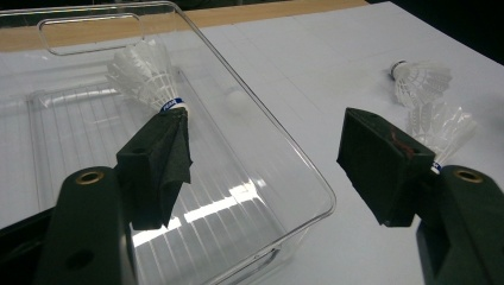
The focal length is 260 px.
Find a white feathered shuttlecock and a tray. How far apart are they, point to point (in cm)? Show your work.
White feathered shuttlecock: at (140, 70), depth ~ 23.0 cm
Tray: at (258, 195), depth ~ 21.9 cm
Difference in the image plane ~ 15.2 cm
Depth difference = 23.0 - 21.9 = 1.1 cm
Straight-line distance = sqrt(difference in the image plane**2 + depth difference**2) = sqrt(15.2**2 + 1.1**2) = 15.2 cm
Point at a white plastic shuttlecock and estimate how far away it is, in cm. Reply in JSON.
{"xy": [422, 78], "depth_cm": 33.2}
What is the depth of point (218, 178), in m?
0.224
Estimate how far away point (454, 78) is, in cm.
39.9
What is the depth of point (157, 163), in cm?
7.8
